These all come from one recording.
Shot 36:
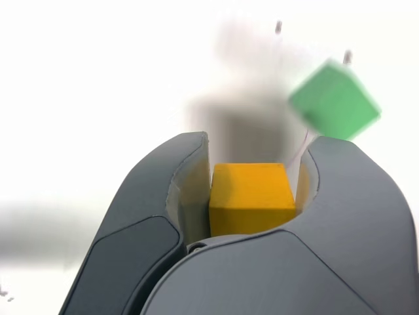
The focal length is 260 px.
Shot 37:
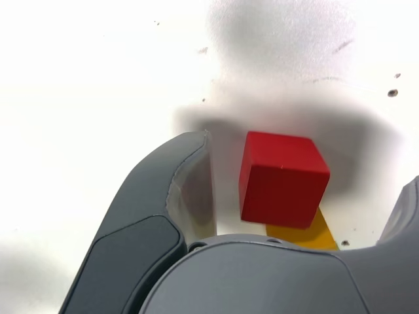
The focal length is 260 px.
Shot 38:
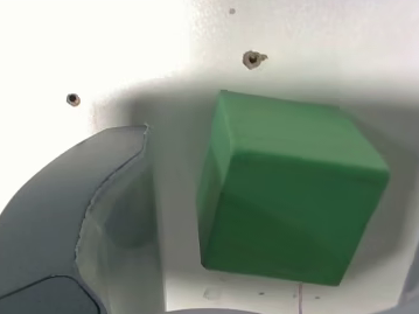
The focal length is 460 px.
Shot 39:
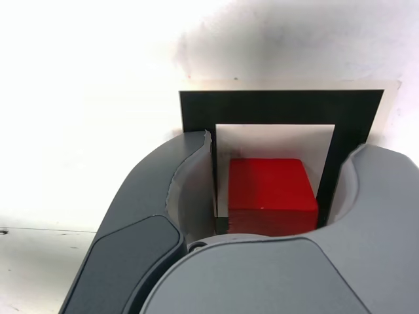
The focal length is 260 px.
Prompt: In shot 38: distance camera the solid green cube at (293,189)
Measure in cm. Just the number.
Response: 11.8

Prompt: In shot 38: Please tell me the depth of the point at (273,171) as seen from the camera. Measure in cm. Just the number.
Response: 11.6

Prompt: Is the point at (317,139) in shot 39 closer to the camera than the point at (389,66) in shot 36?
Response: Yep

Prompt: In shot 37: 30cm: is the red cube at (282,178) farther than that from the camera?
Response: Nope

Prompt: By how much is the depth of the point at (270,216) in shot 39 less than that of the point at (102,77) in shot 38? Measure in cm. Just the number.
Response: 2.6

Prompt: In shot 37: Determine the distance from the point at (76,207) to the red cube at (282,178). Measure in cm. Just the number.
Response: 16.6

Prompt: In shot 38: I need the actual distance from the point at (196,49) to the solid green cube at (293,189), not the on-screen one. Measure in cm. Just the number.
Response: 5.2

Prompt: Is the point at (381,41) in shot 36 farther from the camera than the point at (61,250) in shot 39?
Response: Nope

